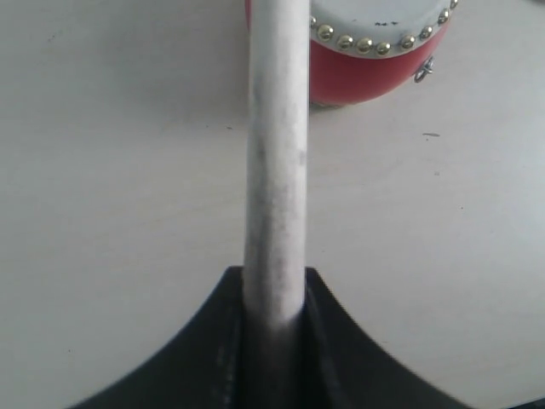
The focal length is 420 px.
the drum at pixel (x=366, y=64) depth (from camera): 25.6 cm
larger camera distance the point at (x=252, y=243) or the point at (x=364, y=262): The point at (x=364, y=262)
farther from camera (the point at (x=154, y=316) vs the point at (x=326, y=293)): The point at (x=154, y=316)
the point at (x=484, y=195) range from camera: 34.4 cm
depth at the point at (x=432, y=243): 33.2 cm
